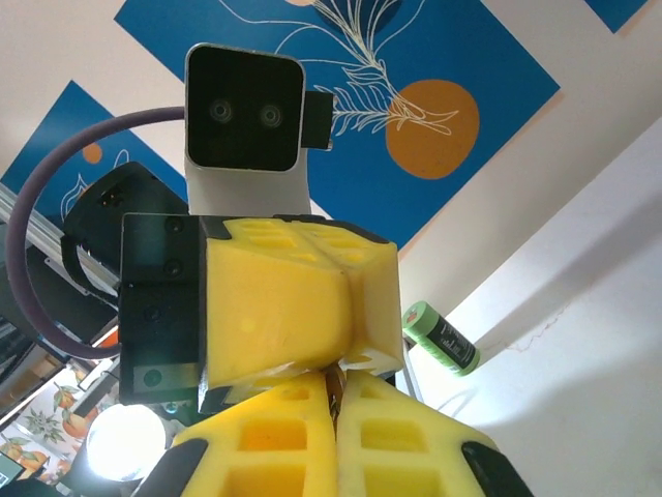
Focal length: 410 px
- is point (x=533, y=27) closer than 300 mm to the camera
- No
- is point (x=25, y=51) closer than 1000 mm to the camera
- Yes
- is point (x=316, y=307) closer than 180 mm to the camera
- Yes
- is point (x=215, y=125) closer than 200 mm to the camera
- Yes
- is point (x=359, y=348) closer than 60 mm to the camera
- No
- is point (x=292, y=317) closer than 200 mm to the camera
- Yes
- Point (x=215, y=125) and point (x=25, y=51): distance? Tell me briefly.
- That's roughly 753 mm.
